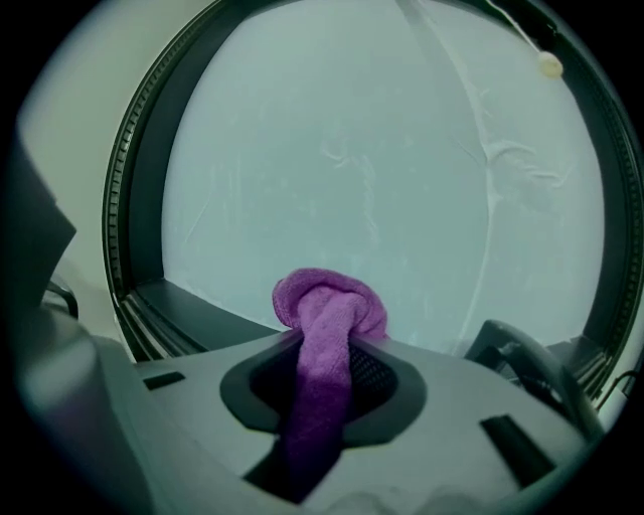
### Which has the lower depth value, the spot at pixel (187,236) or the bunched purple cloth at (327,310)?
the bunched purple cloth at (327,310)

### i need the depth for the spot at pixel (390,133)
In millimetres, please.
92 mm

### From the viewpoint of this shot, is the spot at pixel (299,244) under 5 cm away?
no

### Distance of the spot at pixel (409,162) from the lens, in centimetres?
9.3 cm

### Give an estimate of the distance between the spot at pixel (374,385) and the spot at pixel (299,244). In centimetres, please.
10.7 cm

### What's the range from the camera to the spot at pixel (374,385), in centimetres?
6.1 cm

